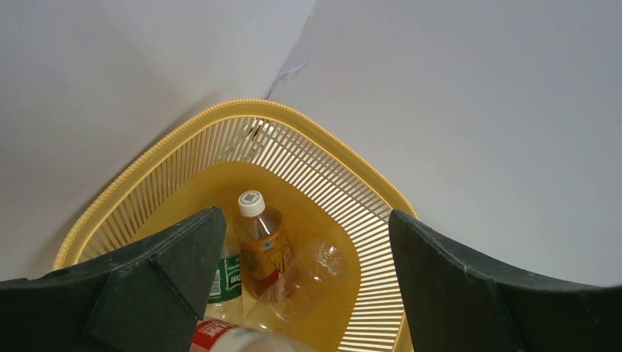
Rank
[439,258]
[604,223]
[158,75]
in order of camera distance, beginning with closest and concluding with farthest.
[439,258] → [158,75] → [604,223]

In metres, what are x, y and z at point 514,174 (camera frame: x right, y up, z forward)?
(0.315, 0.007, 0.500)

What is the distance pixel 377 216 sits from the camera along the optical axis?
337mm

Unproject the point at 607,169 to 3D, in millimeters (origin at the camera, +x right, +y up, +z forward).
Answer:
(398, 13, 428)

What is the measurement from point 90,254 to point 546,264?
73.0 cm

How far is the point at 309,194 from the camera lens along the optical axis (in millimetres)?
368

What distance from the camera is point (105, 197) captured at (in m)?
0.205

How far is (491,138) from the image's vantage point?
0.472 metres

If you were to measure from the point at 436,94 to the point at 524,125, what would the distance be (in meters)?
0.125

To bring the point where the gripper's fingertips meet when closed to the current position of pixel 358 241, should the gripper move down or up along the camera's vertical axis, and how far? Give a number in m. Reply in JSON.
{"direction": "down", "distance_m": 0.055}

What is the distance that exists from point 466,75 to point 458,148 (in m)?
0.130

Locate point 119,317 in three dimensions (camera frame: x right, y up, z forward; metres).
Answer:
(-0.045, -0.031, 0.072)

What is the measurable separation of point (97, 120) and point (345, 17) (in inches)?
13.95

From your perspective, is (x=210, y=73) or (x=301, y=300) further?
(x=301, y=300)

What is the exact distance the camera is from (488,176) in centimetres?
52.6

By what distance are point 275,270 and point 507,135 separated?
0.381 meters

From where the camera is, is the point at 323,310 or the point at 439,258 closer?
the point at 439,258

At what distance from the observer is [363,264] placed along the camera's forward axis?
0.366m

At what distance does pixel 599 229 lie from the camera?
0.502 metres

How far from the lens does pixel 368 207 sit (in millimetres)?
336

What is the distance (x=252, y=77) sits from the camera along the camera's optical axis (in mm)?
402

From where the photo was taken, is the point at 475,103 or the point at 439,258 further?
the point at 475,103

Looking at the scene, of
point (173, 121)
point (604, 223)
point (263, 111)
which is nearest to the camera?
point (173, 121)

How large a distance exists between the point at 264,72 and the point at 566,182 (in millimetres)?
472

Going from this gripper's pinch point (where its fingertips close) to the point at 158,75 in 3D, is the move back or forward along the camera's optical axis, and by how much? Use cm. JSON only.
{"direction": "forward", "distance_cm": 5.3}

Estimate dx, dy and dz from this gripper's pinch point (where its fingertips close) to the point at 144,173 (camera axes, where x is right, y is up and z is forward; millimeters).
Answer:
(-121, 21, 82)

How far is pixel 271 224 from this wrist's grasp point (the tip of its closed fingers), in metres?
0.260
